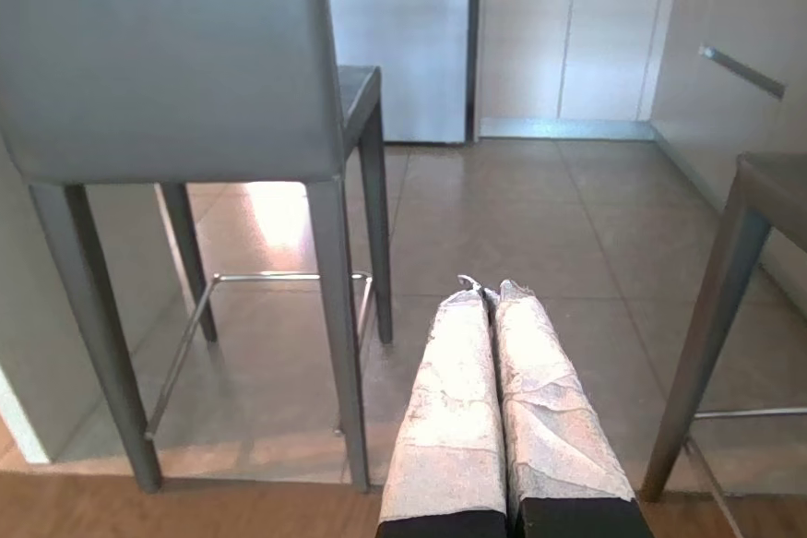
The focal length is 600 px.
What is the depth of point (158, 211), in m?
1.397
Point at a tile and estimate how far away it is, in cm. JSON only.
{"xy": [492, 169], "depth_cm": 224.5}
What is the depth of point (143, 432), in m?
0.912
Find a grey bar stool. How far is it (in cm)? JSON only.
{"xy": [168, 93], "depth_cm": 62.0}
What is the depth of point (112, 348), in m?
0.814
